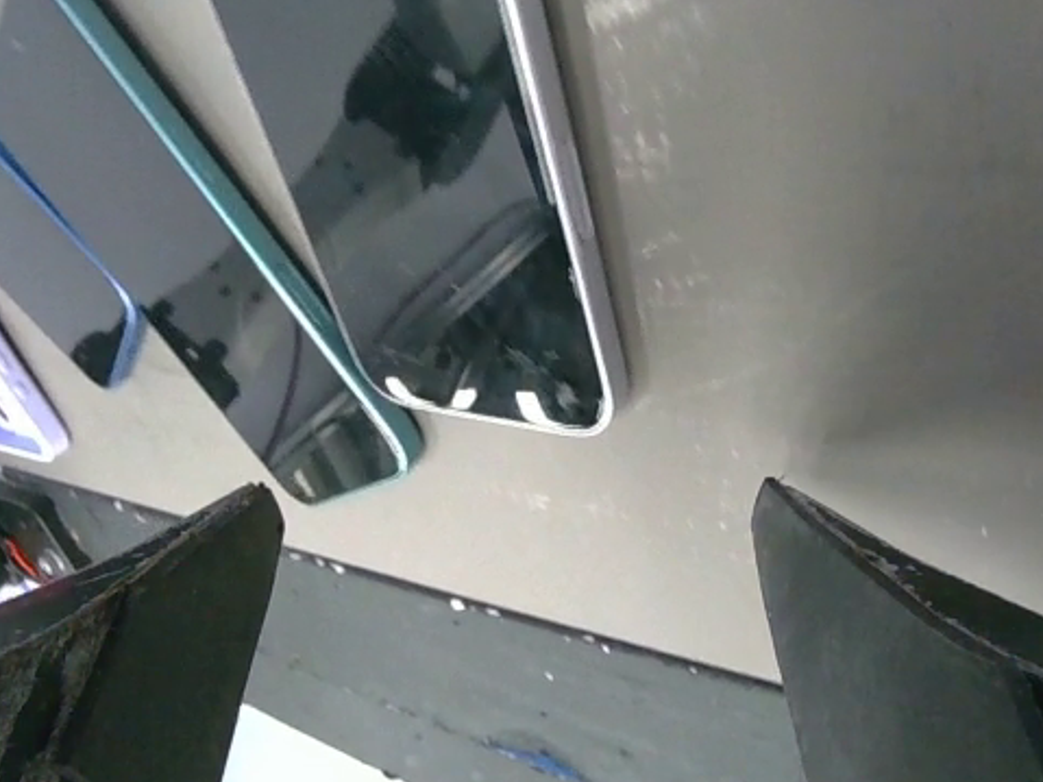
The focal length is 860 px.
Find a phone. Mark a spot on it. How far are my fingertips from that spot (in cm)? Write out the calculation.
Where the fingertips would meet: at (516, 498), depth ≈ 14.9 cm
Phone: at (81, 112), depth ≈ 20.5 cm
Forward = object depth − fingertip depth = 20.5 − 14.9 = 5.6 cm
Right of the fingertips ≈ -10.7 cm
Down from the fingertips ≈ -8.6 cm
Total distance = √(forward² + right² + down²) = √(5.6² + (-10.7)² + (-8.6)²) = 14.8 cm
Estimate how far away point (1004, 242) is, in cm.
11.5
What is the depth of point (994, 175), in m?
0.111
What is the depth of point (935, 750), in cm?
8.3
